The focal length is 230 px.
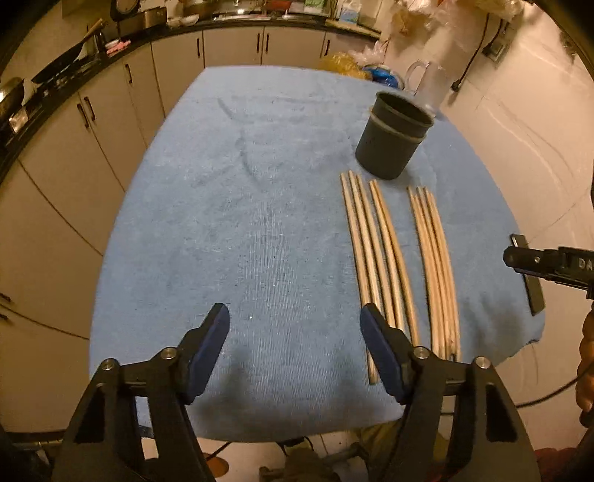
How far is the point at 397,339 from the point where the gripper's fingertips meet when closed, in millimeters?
64

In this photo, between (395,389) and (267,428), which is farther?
(267,428)

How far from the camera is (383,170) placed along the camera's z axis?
0.849 feet

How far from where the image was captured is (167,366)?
6.2cm

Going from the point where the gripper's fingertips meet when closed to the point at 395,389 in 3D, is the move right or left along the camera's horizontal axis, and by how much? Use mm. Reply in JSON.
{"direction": "right", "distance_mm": 37}

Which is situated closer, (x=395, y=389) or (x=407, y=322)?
(x=395, y=389)

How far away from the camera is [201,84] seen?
14.43 inches

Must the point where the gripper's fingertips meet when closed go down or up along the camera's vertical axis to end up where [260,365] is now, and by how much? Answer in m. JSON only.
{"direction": "down", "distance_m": 0.056}

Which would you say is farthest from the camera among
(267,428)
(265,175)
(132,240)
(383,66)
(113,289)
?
(383,66)

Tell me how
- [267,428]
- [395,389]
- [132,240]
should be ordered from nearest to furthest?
[395,389]
[267,428]
[132,240]

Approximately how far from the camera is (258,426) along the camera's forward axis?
13.2 centimetres

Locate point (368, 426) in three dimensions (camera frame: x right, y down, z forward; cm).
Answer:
(6.1, 15.0, 13.9)

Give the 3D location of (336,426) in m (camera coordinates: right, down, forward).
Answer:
(0.033, 0.143, 0.138)

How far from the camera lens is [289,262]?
0.204 metres

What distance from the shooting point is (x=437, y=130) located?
1.360 feet

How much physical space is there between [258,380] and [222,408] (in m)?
0.038

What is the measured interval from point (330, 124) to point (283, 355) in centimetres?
33.5

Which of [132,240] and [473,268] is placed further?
[473,268]

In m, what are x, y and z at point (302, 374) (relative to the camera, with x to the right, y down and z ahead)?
(0.006, 0.099, 0.158)

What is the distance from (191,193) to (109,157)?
3.274ft

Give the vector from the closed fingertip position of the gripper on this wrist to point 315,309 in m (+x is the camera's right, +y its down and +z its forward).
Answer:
(0.017, 0.017, 0.055)

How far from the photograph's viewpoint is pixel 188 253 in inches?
7.58

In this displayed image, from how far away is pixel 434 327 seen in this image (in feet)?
0.609

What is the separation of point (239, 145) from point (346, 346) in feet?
0.868

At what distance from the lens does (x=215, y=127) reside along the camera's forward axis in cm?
28.8

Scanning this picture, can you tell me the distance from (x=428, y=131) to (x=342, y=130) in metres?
0.245

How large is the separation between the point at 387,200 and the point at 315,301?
159 mm
